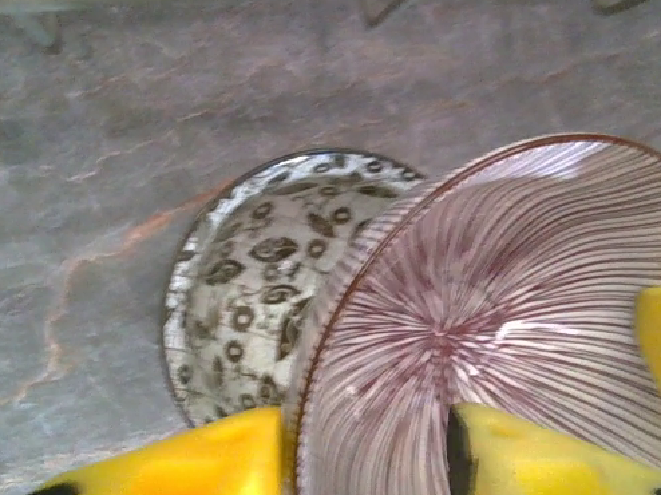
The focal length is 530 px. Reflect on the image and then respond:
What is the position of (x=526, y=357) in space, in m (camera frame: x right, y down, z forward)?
(0.056, 0.031, 0.147)

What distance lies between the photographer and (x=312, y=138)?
0.756 ft

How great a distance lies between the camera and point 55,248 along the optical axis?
20.9 cm

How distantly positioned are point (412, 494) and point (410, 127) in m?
0.16

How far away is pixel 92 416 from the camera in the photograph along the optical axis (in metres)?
0.22

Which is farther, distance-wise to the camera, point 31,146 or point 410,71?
point 410,71

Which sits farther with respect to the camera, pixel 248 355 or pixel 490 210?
pixel 248 355

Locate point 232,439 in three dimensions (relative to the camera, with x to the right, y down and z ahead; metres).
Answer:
(-0.014, 0.028, 0.079)

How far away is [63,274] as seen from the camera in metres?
0.21

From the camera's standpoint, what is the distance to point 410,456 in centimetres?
13.6

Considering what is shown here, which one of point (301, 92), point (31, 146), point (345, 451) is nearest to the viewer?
point (345, 451)

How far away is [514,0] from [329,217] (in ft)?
0.47

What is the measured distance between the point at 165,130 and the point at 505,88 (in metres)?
0.16

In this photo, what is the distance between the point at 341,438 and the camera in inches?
4.90

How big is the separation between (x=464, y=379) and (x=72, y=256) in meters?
0.16

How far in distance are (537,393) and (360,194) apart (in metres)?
0.10

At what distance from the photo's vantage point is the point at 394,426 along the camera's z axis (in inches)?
5.36

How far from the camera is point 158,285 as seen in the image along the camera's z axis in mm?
220

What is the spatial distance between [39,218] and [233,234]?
0.08 metres

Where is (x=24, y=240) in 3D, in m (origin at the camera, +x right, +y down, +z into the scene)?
(-0.116, -0.003, 0.206)

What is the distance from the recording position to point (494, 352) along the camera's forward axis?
14.8 centimetres

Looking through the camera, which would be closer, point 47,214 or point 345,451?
point 345,451

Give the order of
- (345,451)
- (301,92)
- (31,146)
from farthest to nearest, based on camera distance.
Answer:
(301,92)
(31,146)
(345,451)
